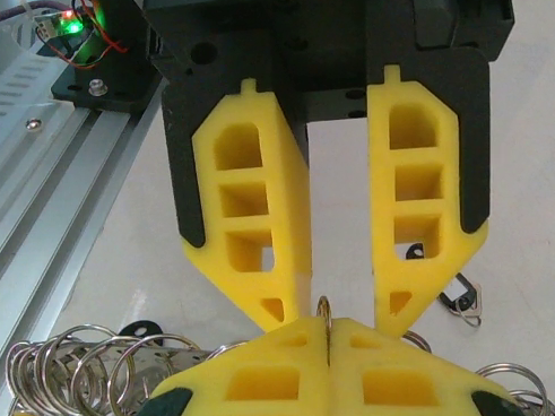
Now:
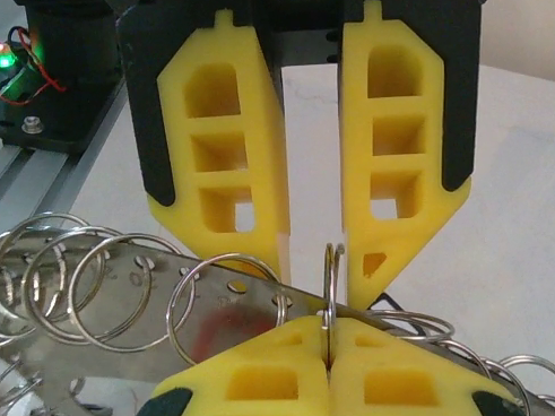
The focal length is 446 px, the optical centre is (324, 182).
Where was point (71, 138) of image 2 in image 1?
[132, 98]
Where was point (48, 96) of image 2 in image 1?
[110, 58]
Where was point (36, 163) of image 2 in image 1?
[103, 124]
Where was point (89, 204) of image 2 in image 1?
[148, 162]
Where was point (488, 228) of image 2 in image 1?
out of view
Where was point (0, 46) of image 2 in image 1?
[69, 13]
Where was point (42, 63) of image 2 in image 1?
[103, 28]
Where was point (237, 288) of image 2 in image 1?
moved
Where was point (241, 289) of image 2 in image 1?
moved
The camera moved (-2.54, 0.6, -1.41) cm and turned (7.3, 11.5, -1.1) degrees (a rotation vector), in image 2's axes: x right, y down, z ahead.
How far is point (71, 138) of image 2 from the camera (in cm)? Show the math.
In image 1: (132, 98)
Lens distortion: small
Corrected for the turn = (132, 98) rotated by (-7.3, -11.5, 1.1) degrees = (20, 145)
Shift in x = 20 - 71 = -51 px
Pixels from centre = 20 - 324 = -304 px
Depth = (focal length * move right - pixels from centre * move ahead) / shift = (446 * (-2.54) - (-304) * (-1.41)) / (-51) = (-1132.84 - 428.64) / (-51) = -1561.48 / (-51) = 30.6 cm
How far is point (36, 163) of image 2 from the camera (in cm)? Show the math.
In image 1: (103, 124)
Lens distortion: small
Corrected for the turn = (103, 124) rotated by (-7.3, -11.5, 1.1) degrees = (-19, 172)
Shift in x = -19 - 36 = -55 px
Pixels from centre = -19 - 324 = -343 px
Depth = (focal length * move right - pixels from centre * move ahead) / shift = (446 * (-2.54) - (-343) * (-1.41)) / (-55) = (-1132.84 - 483.63) / (-55) = -1616.47 / (-55) = 29.4 cm
